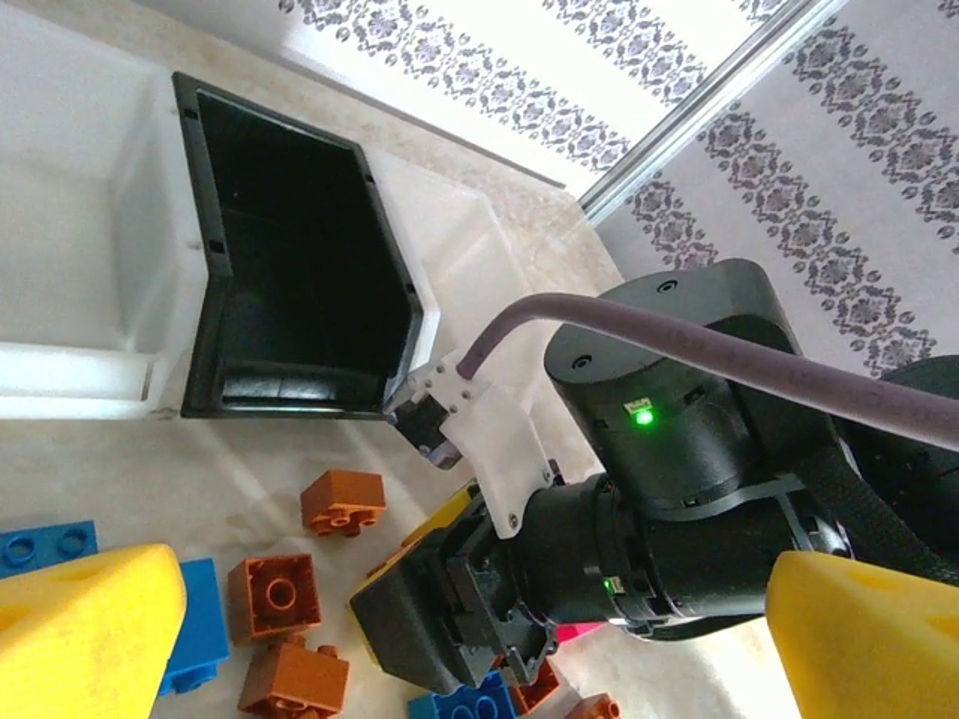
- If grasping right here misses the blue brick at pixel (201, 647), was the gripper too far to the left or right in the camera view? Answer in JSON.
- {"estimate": "right"}
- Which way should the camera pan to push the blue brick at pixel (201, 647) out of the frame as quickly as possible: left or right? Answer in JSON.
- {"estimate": "right"}
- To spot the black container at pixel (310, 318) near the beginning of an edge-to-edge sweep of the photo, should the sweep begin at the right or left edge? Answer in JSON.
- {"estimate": "left"}
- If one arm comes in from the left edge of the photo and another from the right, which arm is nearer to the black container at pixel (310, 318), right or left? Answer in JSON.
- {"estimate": "left"}
